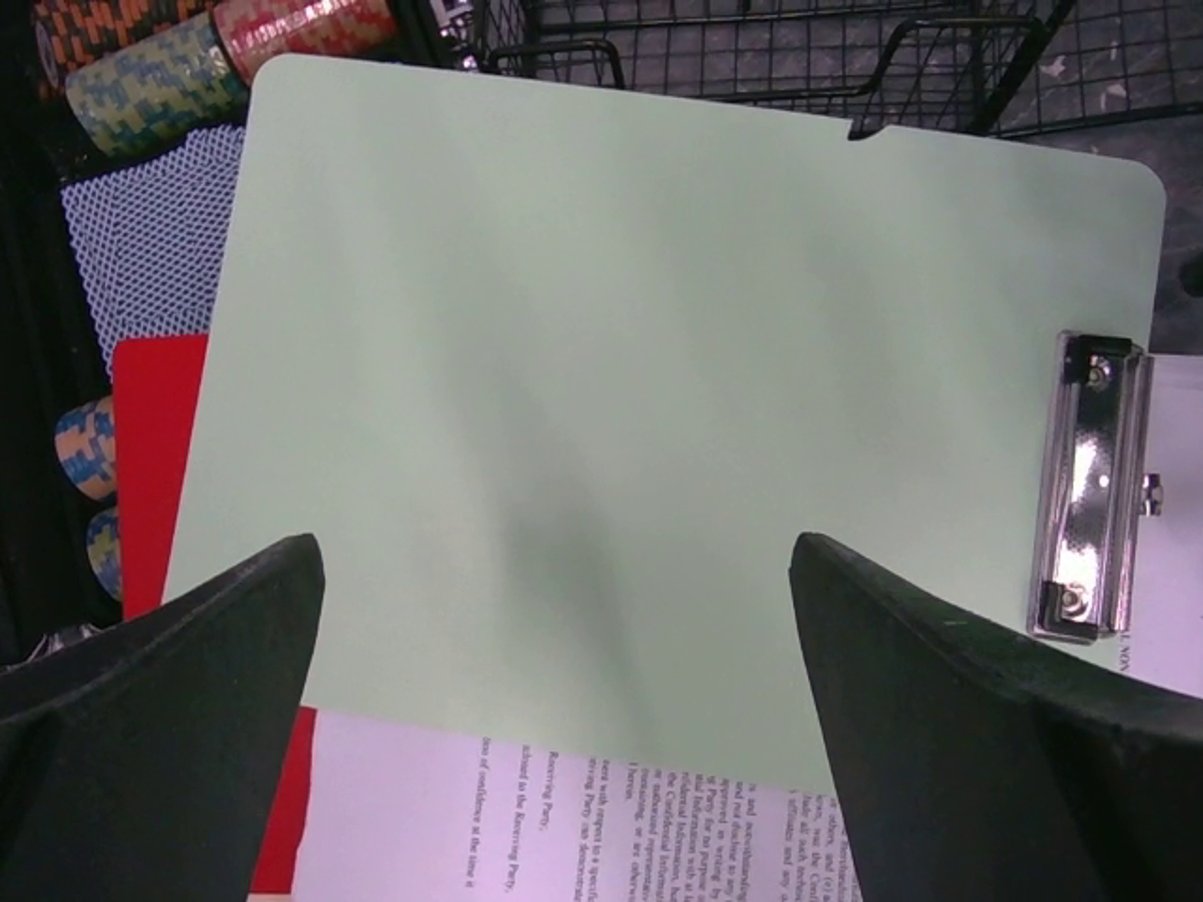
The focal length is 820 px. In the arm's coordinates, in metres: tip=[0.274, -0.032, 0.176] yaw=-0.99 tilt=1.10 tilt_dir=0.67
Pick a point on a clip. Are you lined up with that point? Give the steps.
Clip: pixel (1098, 493)
Where the gripper would land, going straight down: (620, 587)
Gap right in the image ≈ 0.152 m
Gap up in the image ≈ 0.028 m
Image right, in the arm's axes = (cos(yaw), sin(yaw)) = (cos(-0.99), sin(-0.99)) = (0.549, -0.836)
Image up, in the arm's axes = (-sin(yaw), cos(yaw)) = (0.836, 0.549)
Move = gap right × image right + gap up × image up = 0.152 × (0.549, -0.836) + 0.028 × (0.836, 0.549) = (0.107, -0.112) m
Target = tip + move = (0.274, -0.032) + (0.107, -0.112) = (0.381, -0.144) m
Distance to move = √(0.107² + (-0.112)²) = 0.155 m
Lined up (within 0.02 m)? 0.155 ≥ 0.02, so no
